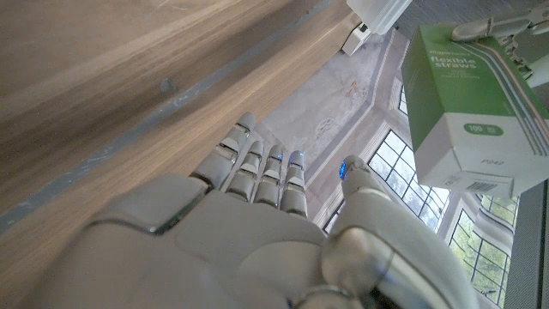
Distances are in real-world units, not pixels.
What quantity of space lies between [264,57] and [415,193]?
56.0cm

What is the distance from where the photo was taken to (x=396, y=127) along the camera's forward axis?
2.126 feet

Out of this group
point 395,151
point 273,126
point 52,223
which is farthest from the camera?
point 395,151

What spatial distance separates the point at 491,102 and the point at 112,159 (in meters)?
0.36

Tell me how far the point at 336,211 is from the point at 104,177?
450mm

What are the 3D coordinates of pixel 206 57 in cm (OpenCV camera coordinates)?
(-7.6, -10.1, 20.3)

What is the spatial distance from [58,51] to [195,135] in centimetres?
18.9

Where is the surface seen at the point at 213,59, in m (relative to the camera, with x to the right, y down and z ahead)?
(-0.072, -0.104, 0.213)

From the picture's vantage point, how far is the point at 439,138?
16.9 cm

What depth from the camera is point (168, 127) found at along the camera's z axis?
0.23m

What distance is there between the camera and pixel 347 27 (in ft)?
1.97

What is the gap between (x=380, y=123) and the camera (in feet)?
2.09

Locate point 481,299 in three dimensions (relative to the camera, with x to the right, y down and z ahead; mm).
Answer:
(586, 367, 549)

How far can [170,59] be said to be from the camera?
0.556ft

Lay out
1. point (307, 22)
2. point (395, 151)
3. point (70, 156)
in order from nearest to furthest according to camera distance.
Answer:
point (70, 156) → point (307, 22) → point (395, 151)

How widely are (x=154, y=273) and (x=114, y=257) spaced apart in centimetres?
1.1

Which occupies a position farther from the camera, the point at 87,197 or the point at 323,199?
the point at 323,199

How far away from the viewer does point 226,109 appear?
32.3cm

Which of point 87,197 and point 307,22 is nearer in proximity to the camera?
point 87,197

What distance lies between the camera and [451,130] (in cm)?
15.9

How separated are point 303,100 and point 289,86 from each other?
8.9 cm

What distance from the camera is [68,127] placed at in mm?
141

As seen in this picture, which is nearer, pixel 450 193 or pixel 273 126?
pixel 273 126
